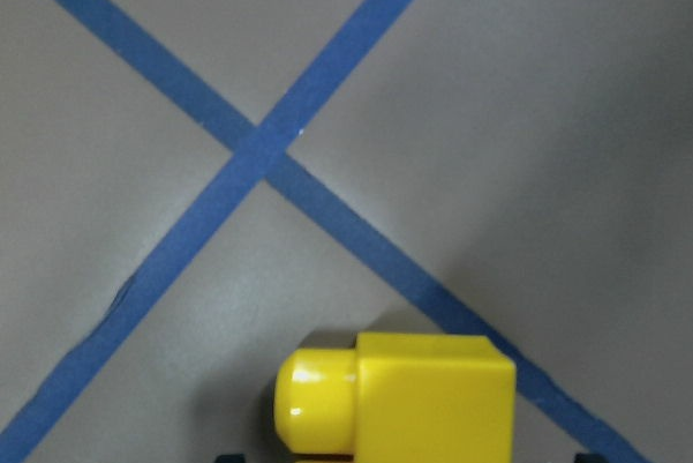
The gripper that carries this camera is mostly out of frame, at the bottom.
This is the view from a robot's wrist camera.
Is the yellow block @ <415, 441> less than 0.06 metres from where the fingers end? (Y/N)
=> Y
